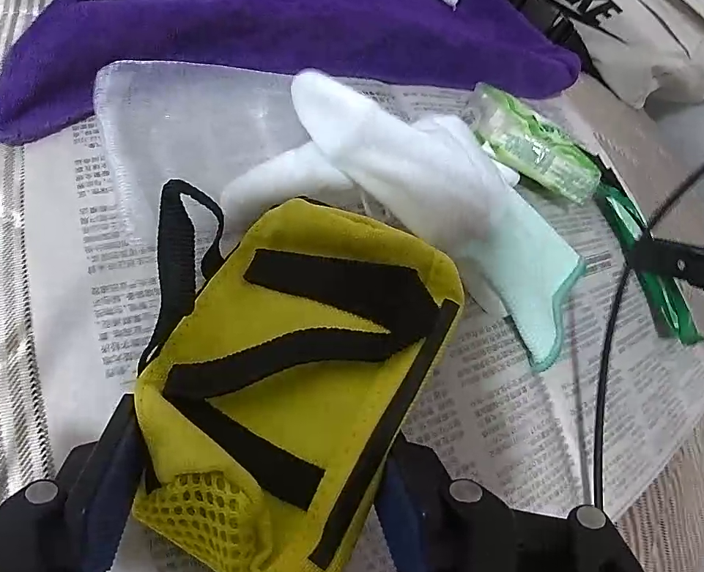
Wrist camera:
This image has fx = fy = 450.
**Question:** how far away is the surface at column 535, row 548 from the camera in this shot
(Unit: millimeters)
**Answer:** 69 millimeters.

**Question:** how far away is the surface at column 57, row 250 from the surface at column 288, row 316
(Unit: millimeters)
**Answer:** 85 millimeters.

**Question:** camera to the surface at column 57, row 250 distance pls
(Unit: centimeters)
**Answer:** 12.7 centimeters.

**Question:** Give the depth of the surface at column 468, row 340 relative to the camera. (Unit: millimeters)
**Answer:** 172 millimeters.

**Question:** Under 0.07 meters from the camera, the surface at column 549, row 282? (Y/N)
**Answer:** N.

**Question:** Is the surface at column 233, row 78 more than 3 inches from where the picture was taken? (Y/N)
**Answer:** Y.

